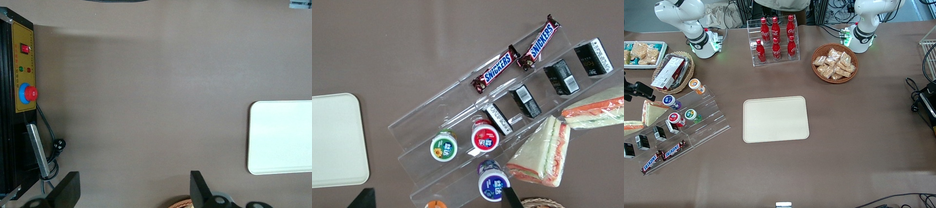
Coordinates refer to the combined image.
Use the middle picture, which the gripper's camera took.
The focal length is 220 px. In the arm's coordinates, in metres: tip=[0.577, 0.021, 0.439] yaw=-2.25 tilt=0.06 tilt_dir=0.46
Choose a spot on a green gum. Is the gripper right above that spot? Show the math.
Green gum: pixel (444, 146)
Going straight down, the gripper lands at: (460, 118)
Error right in the image ≈ -0.027 m
Error up in the image ≈ -0.038 m
Image right, in the arm's axes = (cos(yaw), sin(yaw)) = (cos(-2.25), sin(-2.25)) = (-0.628, -0.778)
Image up, in the arm's axes = (-sin(yaw), cos(yaw)) = (0.778, -0.628)
Move = error right × image right + error up × image up = -0.027 × (-0.628, -0.778) + (-0.038) × (0.778, -0.628) = (-0.013, 0.045) m
Goal = tip + move = (0.577, 0.021) + (-0.013, 0.045) = (0.564, 0.066) m
Length of the move = √((-0.013)² + 0.045²) = 0.047 m
Lined up (within 0.02 m)? 0.047 ≥ 0.02, so no
